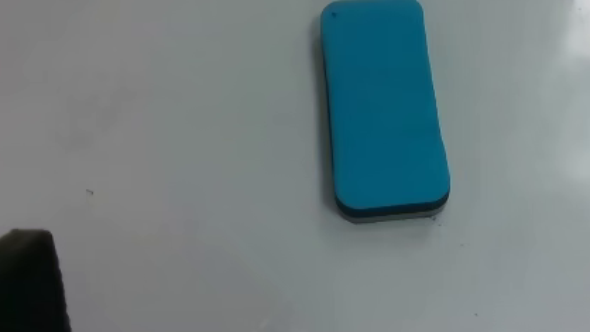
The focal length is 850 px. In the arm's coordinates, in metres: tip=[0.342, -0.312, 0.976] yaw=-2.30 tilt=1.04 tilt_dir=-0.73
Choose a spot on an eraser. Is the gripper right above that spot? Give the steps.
Eraser: at (381, 106)
Spot straight below the gripper: below the image
Offset right in the image ~ -0.012 m
Offset up in the image ~ 0.207 m
Image right, in the arm's axes = (cos(yaw), sin(yaw)) = (cos(-2.30), sin(-2.30)) = (-0.666, -0.746)
Image up, in the arm's axes = (-sin(yaw), cos(yaw)) = (0.746, -0.666)
Move = offset right * image right + offset up * image up = -0.012 * (-0.666, -0.746) + 0.207 * (0.746, -0.666) = (0.162, -0.129) m
Target = tip + move = (0.342, -0.312) + (0.162, -0.129) = (0.504, -0.441) m
Distance to move = sqrt(0.162**2 + (-0.129)**2) = 0.207 m
Lined up (within 0.02 m)? 0.207 >= 0.02, so no
